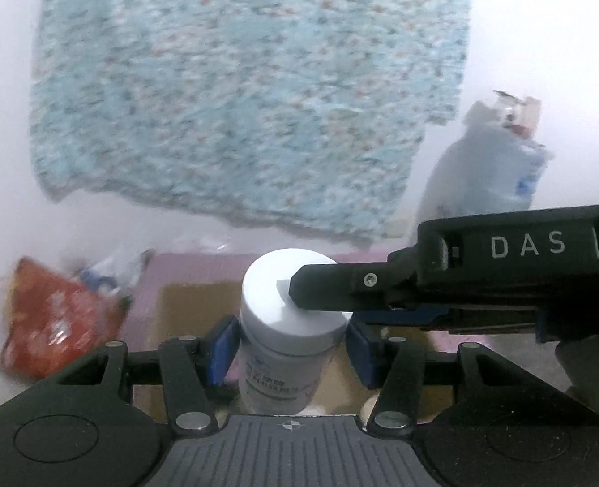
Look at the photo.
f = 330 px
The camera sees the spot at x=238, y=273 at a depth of 574 mm.
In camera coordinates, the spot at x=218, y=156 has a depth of 927 mm.
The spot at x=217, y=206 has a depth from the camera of 1011 mm.
